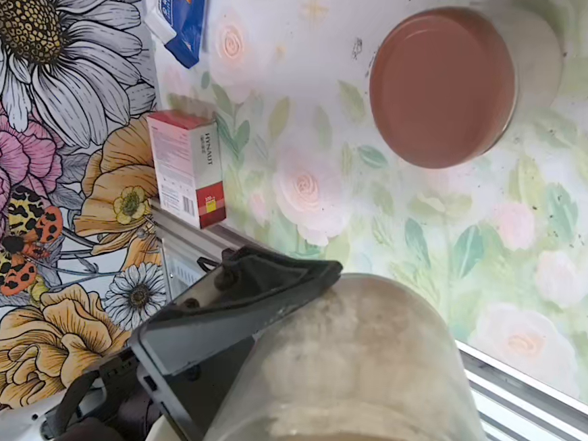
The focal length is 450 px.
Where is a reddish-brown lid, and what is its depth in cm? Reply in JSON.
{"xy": [444, 71], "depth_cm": 24.4}
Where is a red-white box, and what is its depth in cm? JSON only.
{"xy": [183, 136], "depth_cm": 56.7}
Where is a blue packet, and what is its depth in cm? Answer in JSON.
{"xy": [174, 26], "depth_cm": 53.1}
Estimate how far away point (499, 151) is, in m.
0.359
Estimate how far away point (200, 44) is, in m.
0.540
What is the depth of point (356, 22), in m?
0.406
